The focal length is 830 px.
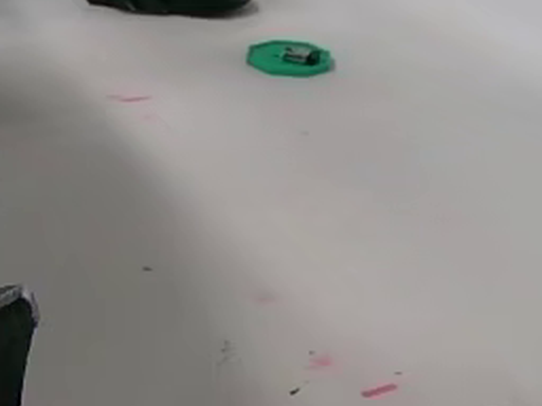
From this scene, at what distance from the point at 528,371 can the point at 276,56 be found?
0.874 feet

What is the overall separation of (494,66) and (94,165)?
252 millimetres

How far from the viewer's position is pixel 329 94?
43.0 centimetres

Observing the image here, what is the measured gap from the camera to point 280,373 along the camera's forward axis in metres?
0.239

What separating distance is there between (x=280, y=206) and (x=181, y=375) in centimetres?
10.5

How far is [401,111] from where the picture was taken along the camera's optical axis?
1.362 feet

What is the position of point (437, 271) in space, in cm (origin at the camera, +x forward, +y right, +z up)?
(29.1, 5.8, -2.4)

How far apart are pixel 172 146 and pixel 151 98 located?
0.057 meters

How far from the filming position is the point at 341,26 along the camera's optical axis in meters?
0.530

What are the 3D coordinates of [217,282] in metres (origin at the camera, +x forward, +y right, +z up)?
(0.277, -0.019, -0.027)

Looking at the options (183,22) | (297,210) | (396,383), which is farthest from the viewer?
(183,22)

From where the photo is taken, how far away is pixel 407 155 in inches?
14.61

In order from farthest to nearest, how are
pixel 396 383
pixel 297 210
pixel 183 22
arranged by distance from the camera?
pixel 183 22 → pixel 297 210 → pixel 396 383

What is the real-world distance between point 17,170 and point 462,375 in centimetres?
19.8

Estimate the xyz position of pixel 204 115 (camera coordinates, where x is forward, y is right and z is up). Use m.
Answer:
(0.396, -0.032, 0.042)

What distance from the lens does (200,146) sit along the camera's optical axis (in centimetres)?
36.5

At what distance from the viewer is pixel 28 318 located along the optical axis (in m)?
0.096

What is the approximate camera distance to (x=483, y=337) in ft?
0.851

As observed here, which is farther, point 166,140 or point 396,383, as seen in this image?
point 166,140

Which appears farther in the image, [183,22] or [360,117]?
[183,22]

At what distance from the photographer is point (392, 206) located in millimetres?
329

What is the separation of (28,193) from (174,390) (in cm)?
12.8
